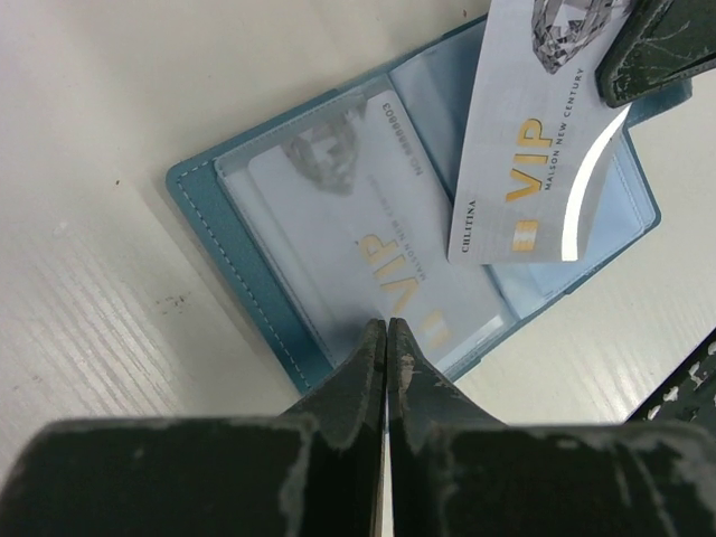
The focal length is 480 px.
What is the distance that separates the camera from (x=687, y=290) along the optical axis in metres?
0.202

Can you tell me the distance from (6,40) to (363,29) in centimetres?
9.7

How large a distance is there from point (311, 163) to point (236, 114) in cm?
2.7

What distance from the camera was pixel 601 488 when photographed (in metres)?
0.030

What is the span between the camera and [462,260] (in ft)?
0.522

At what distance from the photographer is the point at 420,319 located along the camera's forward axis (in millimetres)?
158

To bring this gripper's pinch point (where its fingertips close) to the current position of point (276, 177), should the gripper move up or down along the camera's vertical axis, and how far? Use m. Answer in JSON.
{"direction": "up", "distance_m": 0.045}

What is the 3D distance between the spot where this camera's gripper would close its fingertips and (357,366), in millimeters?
47

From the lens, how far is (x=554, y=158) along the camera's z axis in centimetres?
15.0

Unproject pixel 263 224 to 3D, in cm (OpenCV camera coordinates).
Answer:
(-2.6, -1.2, 13.8)

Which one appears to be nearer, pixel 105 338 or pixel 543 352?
pixel 105 338

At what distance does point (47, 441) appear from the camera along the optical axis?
35 mm

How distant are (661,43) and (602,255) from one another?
76 millimetres

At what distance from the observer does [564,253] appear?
16.5 cm

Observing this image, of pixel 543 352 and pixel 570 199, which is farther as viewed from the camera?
pixel 543 352

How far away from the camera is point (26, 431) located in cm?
13.3

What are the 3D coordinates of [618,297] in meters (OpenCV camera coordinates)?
(0.107, 0.012, 0.190)

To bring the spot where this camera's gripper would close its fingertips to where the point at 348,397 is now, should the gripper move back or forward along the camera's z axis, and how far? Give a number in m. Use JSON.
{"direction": "back", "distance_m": 0.063}

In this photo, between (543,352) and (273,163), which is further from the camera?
(543,352)

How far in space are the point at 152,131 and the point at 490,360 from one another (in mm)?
133

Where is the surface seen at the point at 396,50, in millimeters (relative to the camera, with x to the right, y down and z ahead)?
(13, -72, 160)

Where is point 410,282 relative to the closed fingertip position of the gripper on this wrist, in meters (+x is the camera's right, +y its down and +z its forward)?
(0.008, -0.015, 0.006)

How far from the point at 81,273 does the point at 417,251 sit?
0.315 ft

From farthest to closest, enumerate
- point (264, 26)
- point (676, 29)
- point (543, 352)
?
point (543, 352) → point (264, 26) → point (676, 29)

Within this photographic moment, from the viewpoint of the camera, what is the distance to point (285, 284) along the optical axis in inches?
5.61

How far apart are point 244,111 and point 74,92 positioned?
0.143 feet

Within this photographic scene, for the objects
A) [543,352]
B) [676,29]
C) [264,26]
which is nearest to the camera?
[676,29]
